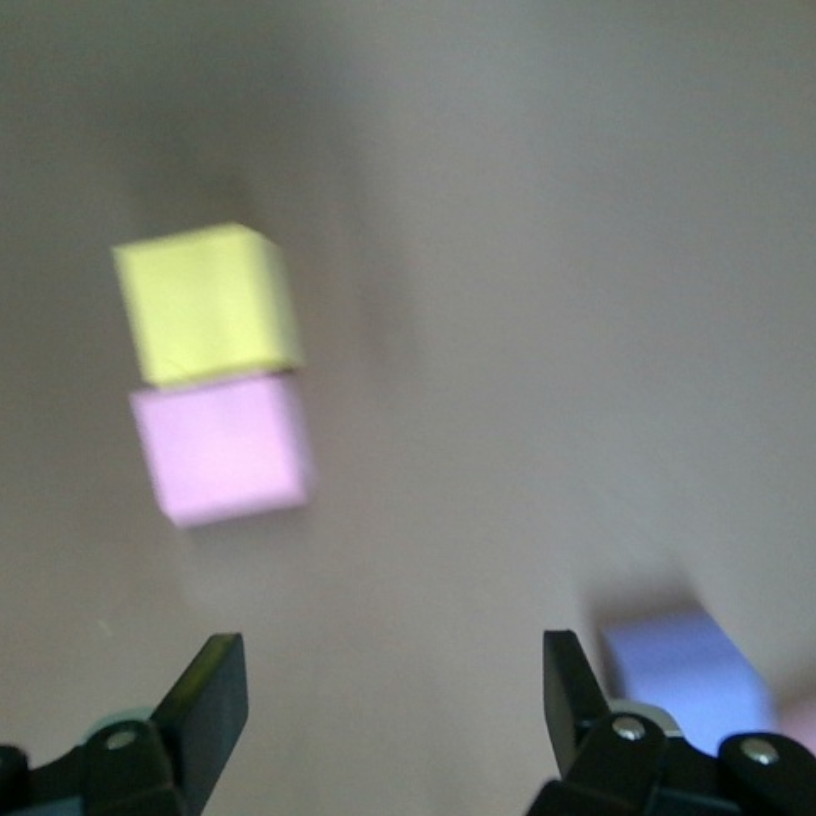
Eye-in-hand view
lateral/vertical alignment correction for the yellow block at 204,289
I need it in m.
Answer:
Left: 0.097 meters, up: 0.099 meters.
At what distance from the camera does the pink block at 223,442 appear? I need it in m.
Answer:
About 0.312 meters.
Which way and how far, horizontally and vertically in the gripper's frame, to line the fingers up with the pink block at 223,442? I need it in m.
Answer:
Left: 0.089 meters, up: 0.027 meters.
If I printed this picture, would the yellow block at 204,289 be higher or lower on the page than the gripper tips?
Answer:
Higher.
